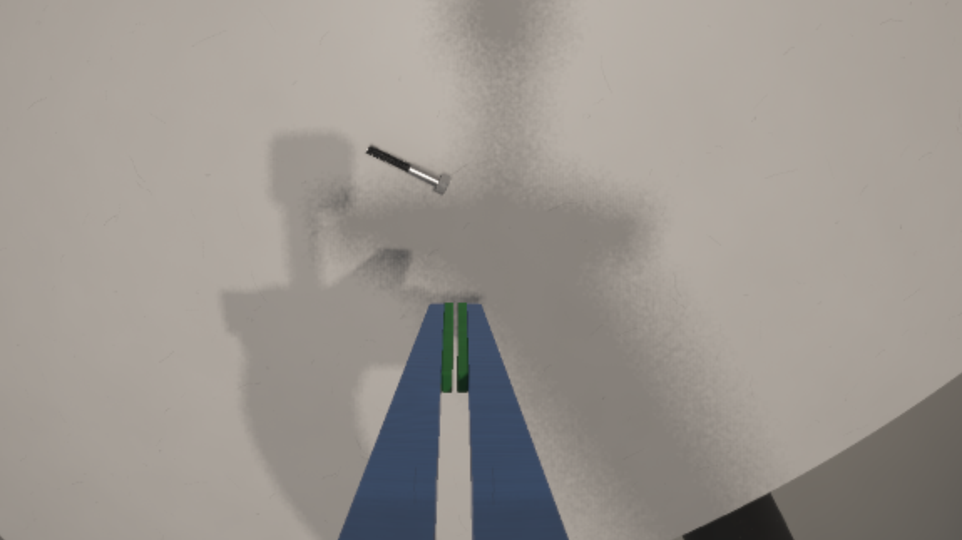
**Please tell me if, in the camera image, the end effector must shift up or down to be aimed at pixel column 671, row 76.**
up

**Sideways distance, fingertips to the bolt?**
left by 2 cm

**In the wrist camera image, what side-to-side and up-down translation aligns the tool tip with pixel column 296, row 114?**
left by 7 cm and up by 3 cm

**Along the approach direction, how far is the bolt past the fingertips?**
about 11 cm

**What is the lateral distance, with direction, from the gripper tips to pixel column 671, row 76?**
right by 9 cm

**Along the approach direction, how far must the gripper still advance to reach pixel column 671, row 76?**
about 12 cm

